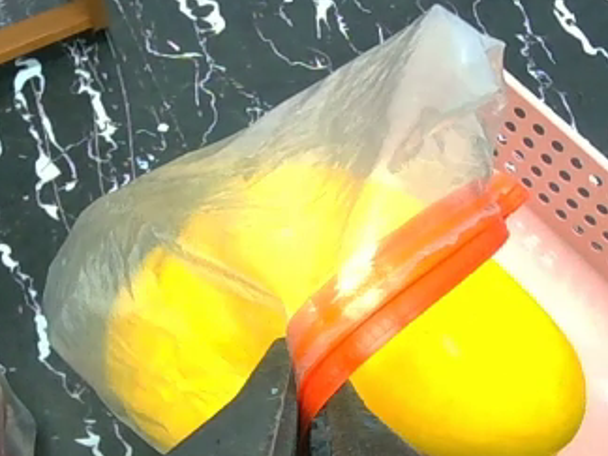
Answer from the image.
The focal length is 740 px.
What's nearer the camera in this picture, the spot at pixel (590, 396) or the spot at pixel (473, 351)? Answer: The spot at pixel (473, 351)
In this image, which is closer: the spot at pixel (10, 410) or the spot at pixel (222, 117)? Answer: The spot at pixel (10, 410)
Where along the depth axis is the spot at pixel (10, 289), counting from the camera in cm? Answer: ~44.8 cm
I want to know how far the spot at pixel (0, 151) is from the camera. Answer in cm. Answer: ~48.1 cm
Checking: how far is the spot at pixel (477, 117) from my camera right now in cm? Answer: ~15.2 cm
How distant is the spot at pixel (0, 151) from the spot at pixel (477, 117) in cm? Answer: ~40.4 cm
